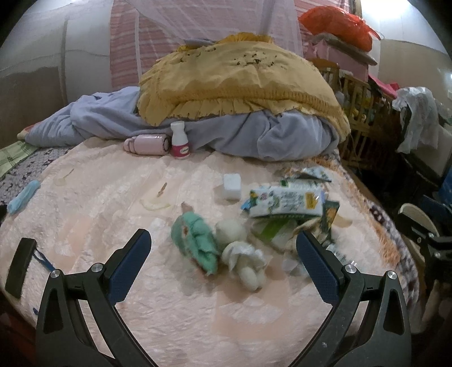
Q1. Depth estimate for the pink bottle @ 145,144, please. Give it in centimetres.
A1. 48.9 centimetres

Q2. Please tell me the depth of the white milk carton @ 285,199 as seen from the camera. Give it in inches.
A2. 10.1 inches

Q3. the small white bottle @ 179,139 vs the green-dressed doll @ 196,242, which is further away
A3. the small white bottle

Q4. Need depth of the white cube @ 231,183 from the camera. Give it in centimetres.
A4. 36.8 centimetres

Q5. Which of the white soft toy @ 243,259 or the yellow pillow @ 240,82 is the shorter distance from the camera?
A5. the white soft toy

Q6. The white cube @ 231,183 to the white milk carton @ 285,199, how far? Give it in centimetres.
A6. 13.9 centimetres

